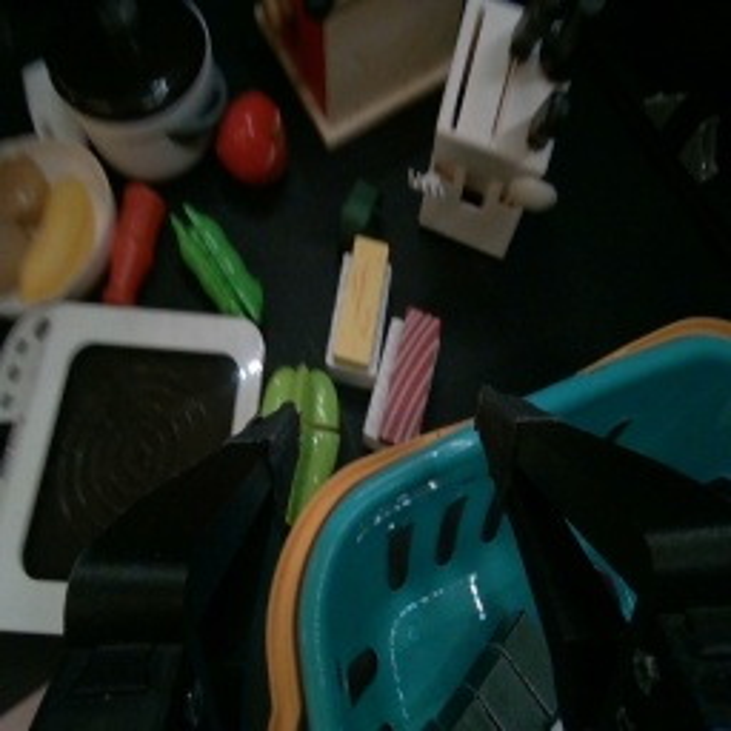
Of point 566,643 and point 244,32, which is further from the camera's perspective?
point 244,32

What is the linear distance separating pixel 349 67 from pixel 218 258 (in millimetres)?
168

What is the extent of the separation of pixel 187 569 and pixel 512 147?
0.289 metres

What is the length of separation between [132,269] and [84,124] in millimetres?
91

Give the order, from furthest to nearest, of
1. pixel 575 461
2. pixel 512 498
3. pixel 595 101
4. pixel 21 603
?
pixel 595 101 → pixel 21 603 → pixel 512 498 → pixel 575 461

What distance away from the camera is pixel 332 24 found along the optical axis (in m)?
0.349

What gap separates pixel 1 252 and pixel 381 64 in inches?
12.80

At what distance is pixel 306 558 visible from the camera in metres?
0.177

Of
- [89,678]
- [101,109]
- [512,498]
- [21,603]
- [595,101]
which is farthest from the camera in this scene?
[595,101]

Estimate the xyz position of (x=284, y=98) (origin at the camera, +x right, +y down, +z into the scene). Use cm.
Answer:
(-8.1, -19.2, 43.1)

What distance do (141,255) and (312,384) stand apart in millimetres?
167

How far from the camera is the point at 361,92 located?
402mm

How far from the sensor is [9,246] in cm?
34.0

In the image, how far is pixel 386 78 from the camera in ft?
1.334

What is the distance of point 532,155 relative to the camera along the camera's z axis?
29.7 cm

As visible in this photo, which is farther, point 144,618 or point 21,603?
point 21,603

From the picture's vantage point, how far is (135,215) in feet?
1.159

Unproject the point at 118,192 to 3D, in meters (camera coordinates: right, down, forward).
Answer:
(-0.216, -0.111, 0.385)

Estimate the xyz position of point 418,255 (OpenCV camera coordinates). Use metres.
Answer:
(0.042, -0.067, 0.375)

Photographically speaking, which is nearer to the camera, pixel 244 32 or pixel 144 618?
pixel 144 618

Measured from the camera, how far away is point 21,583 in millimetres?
264

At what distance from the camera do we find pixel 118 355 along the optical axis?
12.14 inches

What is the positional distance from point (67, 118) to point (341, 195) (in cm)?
25.1
